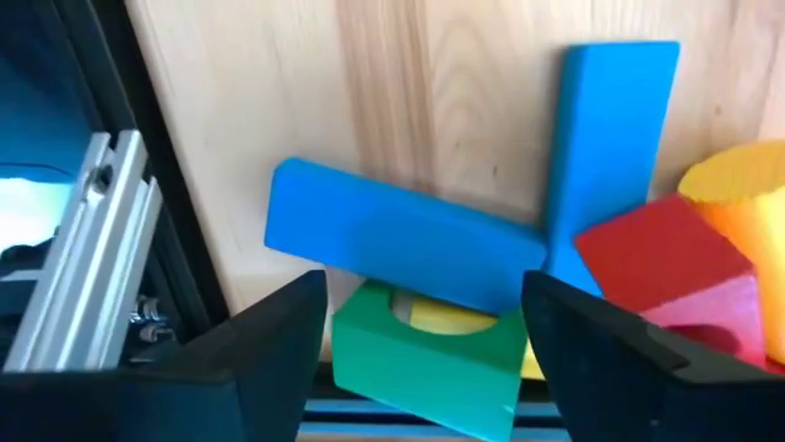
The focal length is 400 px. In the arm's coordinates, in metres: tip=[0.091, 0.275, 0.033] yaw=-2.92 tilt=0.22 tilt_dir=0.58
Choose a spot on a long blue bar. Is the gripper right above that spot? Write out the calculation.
Long blue bar: pixel (399, 252)
Where the gripper would land: (437, 253)
Offset right in the picture ≈ -0.012 m
Offset up in the picture ≈ 0.000 m
Picture right, in the arm's axes = (cos(yaw), sin(yaw)) = (cos(-2.92), sin(-2.92)) = (-0.976, -0.220)
Picture up, in the arm's axes = (-sin(yaw), cos(yaw)) = (0.220, -0.976)
Move = offset right * picture right + offset up * picture up = -0.012 * (-0.976, -0.220) + 0.000 * (0.220, -0.976) = (0.012, 0.003) m
Goal = tip + move = (0.091, 0.275) + (0.012, 0.003) = (0.103, 0.278) m
Distance to move = sqrt(0.012^2 + 0.003^2) = 0.012 m
Lined up (within 0.02 m)? 0.012 < 0.02, so yes
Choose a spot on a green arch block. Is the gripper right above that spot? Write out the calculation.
Green arch block: pixel (429, 355)
Where the gripper would land: (437, 253)
Offset right in the picture ≈ 0.001 m
Offset up in the picture ≈ -0.023 m
Picture right, in the arm's axes = (cos(yaw), sin(yaw)) = (cos(-2.92), sin(-2.92)) = (-0.976, -0.220)
Picture up, in the arm's axes = (-sin(yaw), cos(yaw)) = (0.220, -0.976)
Move = offset right * picture right + offset up * picture up = 0.001 * (-0.976, -0.220) + (-0.023) * (0.220, -0.976) = (-0.006, 0.022) m
Goal = tip + move = (0.091, 0.275) + (-0.006, 0.022) = (0.085, 0.297) m
Distance to move = sqrt((-0.006)^2 + 0.022^2) = 0.023 m
Lined up (within 0.02 m)? 0.023 >= 0.02, so no
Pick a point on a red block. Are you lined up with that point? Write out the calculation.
Red block: pixel (667, 276)
Where the gripper would land: (437, 253)
Offset right in the picture ≈ 0.057 m
Offset up in the picture ≈ 0.011 m (measured in the arm's xy plane; from this camera angle, the point appears below the landing spot)
Picture right, in the arm's axes = (cos(yaw), sin(yaw)) = (cos(-2.92), sin(-2.92)) = (-0.976, -0.220)
Picture up, in the arm's axes = (-sin(yaw), cos(yaw)) = (0.220, -0.976)
Move = offset right * picture right + offset up * picture up = 0.057 * (-0.976, -0.220) + 0.011 * (0.220, -0.976) = (-0.053, -0.023) m
Goal = tip + move = (0.091, 0.275) + (-0.053, -0.023) = (0.038, 0.252) m
Distance to move = sqrt((-0.053)^2 + (-0.023)^2) = 0.058 m
Lined up (within 0.02 m)? 0.058 >= 0.02, so no
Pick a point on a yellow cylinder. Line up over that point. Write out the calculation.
Yellow cylinder: pixel (742, 203)
Where the gripper would land: (437, 253)
Offset right in the picture ≈ 0.074 m
Offset up in the picture ≈ 0.025 m
Picture right, in the arm's axes = (cos(yaw), sin(yaw)) = (cos(-2.92), sin(-2.92)) = (-0.976, -0.220)
Picture up, in the arm's axes = (-sin(yaw), cos(yaw)) = (0.220, -0.976)
Move = offset right * picture right + offset up * picture up = 0.074 * (-0.976, -0.220) + 0.025 * (0.220, -0.976) = (-0.067, -0.041) m
Goal = tip + move = (0.091, 0.275) + (-0.067, -0.041) = (0.024, 0.234) m
Distance to move = sqrt((-0.067)^2 + (-0.041)^2) = 0.079 m
Already lined up (within 0.02 m)? 0.079 >= 0.02, so no
